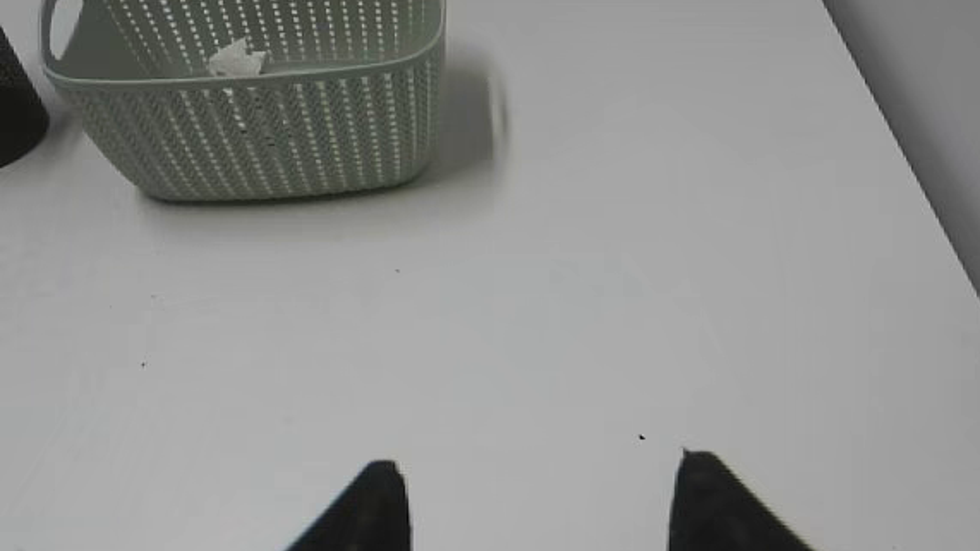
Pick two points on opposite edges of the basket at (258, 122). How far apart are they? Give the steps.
Actual size ≈ 19.1 cm
Opposite edges: (50, 85), (443, 85)
Size in the image = 443 - 50 = 393 px
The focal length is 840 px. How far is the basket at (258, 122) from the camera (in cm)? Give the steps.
Depth = focal length × actual size / size in the image = 840 × 19.1 / 393 = 40.8 cm
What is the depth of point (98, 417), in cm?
39.6
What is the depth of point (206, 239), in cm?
46.7
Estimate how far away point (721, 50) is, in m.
0.576
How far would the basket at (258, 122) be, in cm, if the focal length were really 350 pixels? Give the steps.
Depth = focal length × actual size / size in the image = 350 × 19.1 / 393 = 17.0 cm
